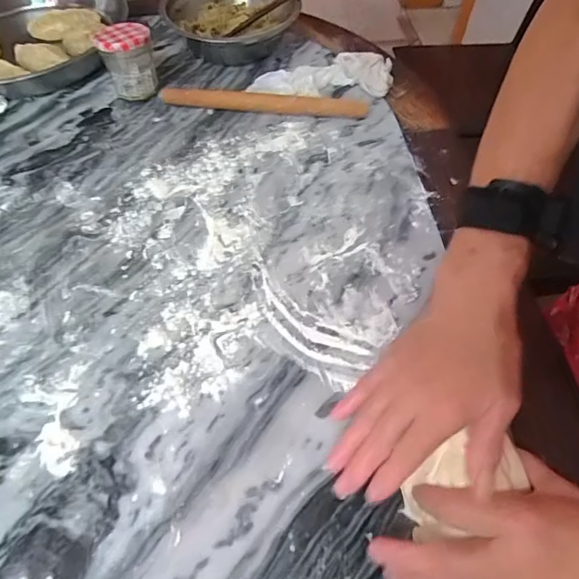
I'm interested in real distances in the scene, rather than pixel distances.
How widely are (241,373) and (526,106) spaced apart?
12.38 inches

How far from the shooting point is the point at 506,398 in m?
0.304

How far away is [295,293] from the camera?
0.474 m

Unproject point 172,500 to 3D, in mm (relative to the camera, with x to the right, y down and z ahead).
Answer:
(-90, 158, 382)

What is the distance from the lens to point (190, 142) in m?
0.586

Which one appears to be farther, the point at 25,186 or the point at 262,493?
the point at 25,186

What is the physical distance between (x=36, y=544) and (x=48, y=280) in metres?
0.232

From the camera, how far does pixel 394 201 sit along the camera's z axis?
1.760 ft

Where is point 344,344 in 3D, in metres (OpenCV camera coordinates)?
(0.052, 0.048, 0.445)

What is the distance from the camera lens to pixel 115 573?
0.361 meters

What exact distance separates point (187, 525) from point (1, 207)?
403 millimetres

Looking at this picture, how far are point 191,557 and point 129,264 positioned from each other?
271mm

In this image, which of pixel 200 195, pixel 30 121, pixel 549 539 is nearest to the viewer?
pixel 549 539

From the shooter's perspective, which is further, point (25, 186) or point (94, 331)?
point (25, 186)

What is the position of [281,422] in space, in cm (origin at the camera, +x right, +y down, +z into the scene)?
(-0.7, 10.8, 41.2)

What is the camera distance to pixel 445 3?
7.536 ft

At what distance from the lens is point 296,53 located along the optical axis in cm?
68.8

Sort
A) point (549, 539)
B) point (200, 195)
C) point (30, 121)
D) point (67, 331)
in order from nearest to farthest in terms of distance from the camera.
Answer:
point (549, 539) < point (67, 331) < point (200, 195) < point (30, 121)

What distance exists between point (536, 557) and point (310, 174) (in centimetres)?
41.6

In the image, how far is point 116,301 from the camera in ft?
1.528

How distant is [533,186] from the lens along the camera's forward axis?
1.013ft

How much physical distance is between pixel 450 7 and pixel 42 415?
269.8 centimetres

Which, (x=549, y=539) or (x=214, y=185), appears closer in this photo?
(x=549, y=539)
